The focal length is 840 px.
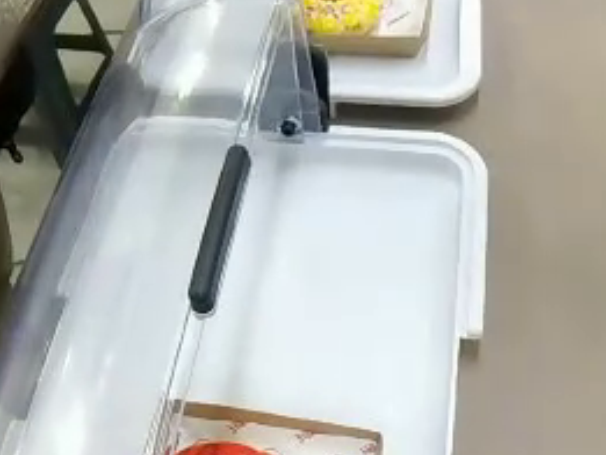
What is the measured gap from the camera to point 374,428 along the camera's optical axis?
0.528 meters

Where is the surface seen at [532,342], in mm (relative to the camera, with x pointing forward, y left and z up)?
(567, -159, -80)

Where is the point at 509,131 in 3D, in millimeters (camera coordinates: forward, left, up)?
(686, -172, 81)

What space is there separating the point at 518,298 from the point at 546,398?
0.263 feet

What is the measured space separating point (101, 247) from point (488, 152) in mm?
353

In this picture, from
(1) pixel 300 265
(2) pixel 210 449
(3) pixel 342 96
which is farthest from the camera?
(3) pixel 342 96

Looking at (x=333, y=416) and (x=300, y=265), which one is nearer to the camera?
(x=333, y=416)

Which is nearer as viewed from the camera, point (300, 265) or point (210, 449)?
point (210, 449)

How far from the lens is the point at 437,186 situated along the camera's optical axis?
25.22 inches

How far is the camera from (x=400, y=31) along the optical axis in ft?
2.479

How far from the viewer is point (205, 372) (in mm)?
560

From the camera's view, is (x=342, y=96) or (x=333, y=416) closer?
(x=333, y=416)

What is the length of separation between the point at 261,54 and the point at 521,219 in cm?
25.0

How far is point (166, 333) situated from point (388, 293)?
23.8cm

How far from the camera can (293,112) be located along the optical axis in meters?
0.636

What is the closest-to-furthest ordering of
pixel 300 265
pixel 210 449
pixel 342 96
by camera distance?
pixel 210 449 < pixel 300 265 < pixel 342 96

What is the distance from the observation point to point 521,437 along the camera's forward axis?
0.524 meters

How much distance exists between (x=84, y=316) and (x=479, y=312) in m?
0.266

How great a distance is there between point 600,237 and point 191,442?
33.7cm

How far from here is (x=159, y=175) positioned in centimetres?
46.1

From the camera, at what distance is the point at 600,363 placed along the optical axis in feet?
1.812

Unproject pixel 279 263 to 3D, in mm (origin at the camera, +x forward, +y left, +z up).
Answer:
(612, 17, -26)

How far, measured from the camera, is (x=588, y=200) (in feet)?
2.088
